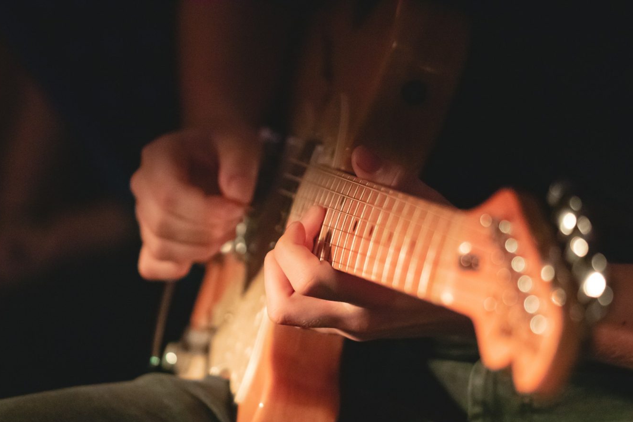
range to the wooden fretboard seen at (385, 235): 31.1 cm.
nearest to cam (the guitar headstock|the spot at pixel (531, 60)): The guitar headstock.
depth order the spot at pixel (469, 236) vs the spot at pixel (502, 120) - farther: The spot at pixel (502, 120).
line length the guitar headstock seen at (525, 297) to the spot at pixel (502, 120): 14.3 cm.
the spot at pixel (97, 394) distance from viewpoint: 45.1 cm.
measured distance the spot at pixel (531, 60) to the wooden fretboard seen at (385, 235): 14.3 cm.
